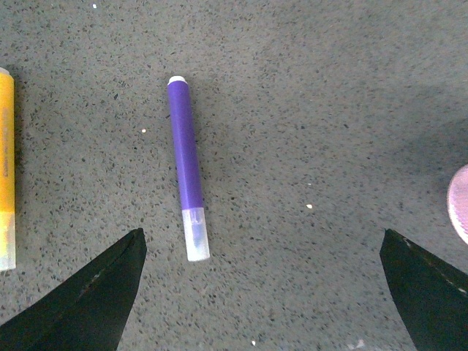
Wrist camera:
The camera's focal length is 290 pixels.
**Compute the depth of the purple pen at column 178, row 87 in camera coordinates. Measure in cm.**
Approximately 20.9 cm

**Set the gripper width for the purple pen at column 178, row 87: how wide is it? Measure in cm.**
Approximately 1.4 cm

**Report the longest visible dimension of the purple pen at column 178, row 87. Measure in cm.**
Approximately 13.2 cm

